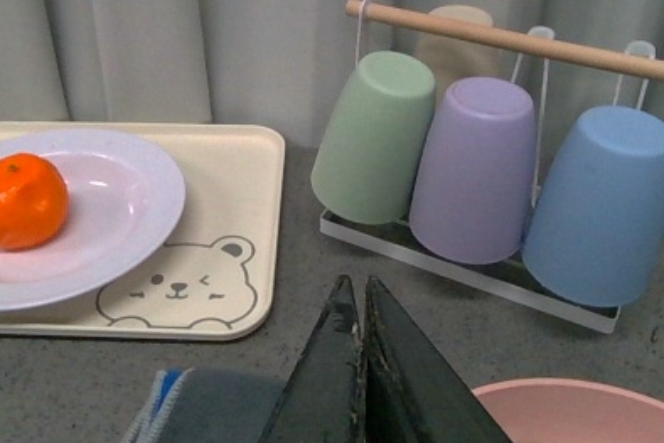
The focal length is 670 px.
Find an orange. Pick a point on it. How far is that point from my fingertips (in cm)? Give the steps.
Where the fingertips would meet: at (338, 293), depth ≈ 10.0 cm
Orange: at (17, 197), depth ≈ 50.1 cm
Forward = object depth - fingertip depth = 50.1 - 10.0 = 40.1 cm
Right of the fingertips ≈ -20.9 cm
Down from the fingertips ≈ 1.9 cm
Distance = √(forward² + right² + down²) = √(40.1² + (-20.9)² + 1.9²) = 45.3 cm
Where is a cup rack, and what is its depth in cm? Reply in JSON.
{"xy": [504, 278], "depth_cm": 48.5}
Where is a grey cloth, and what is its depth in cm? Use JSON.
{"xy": [204, 416], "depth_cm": 38.2}
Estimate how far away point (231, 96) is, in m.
0.68
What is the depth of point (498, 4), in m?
0.58
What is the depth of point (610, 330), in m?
0.46
